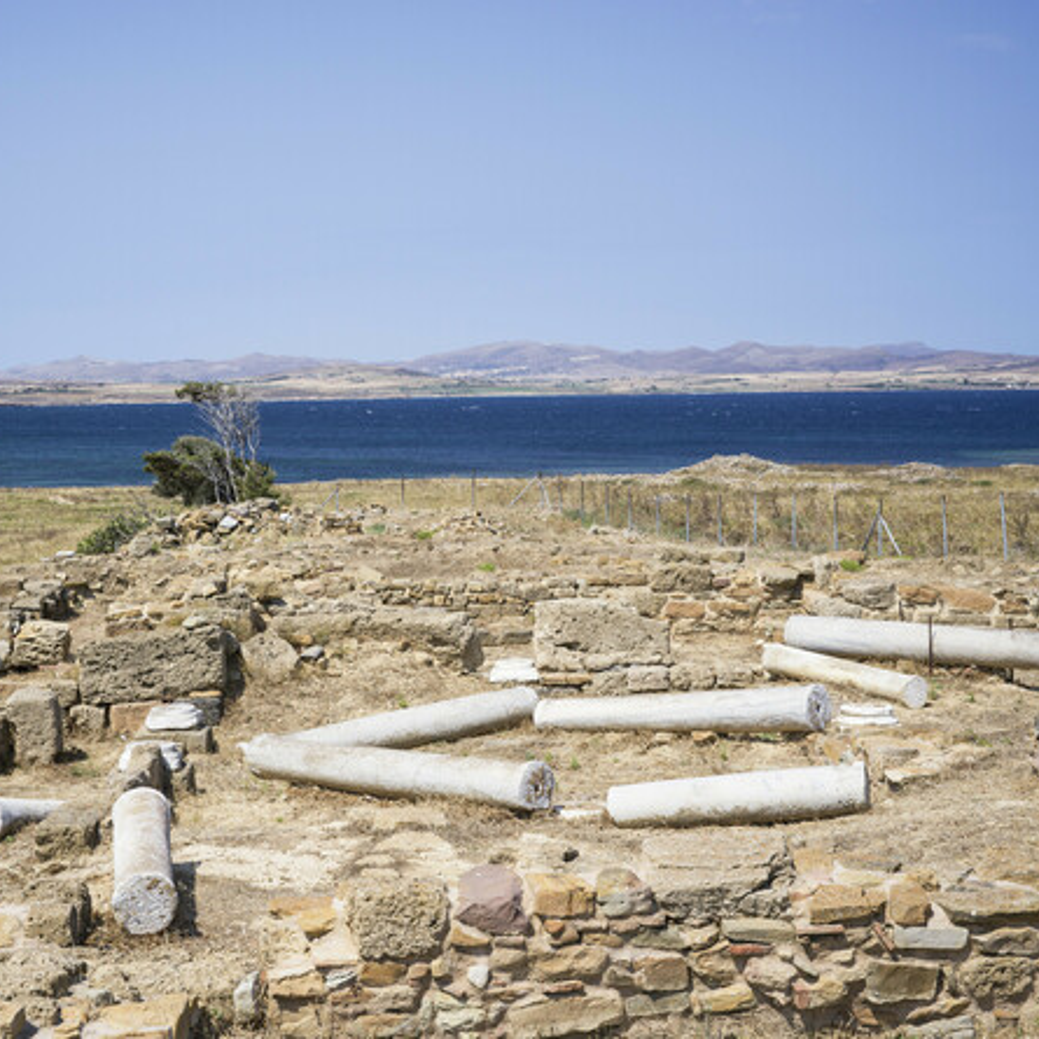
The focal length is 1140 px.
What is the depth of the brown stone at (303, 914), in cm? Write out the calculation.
Edge pixels: (270, 914), (337, 913)
Actual size ≈ 37.3 cm
Size in the image = √((337 − 270)² + (914 − 913)²) = 67 px
Distance from the camera = focal length × actual size / size in the image = 1140 × 37.3 / 67 = 634.7 cm
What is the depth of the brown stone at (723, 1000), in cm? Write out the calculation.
Edge pixels: (691, 1006), (754, 994)
Actual size ≈ 33.9 cm
Size in the image = √((754 − 691)² + (1006 − 994)²) = 64 px
Distance from the camera = focal length × actual size / size in the image = 1140 × 33.9 / 64 = 603.8 cm
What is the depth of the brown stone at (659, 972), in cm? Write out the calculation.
Edge pixels: (630, 975), (690, 975)
Actual size ≈ 32.0 cm
Size in the image = 690 − 630 = 60 px
Distance from the camera = focal length × actual size / size in the image = 1140 × 32.0 / 60 = 608.0 cm
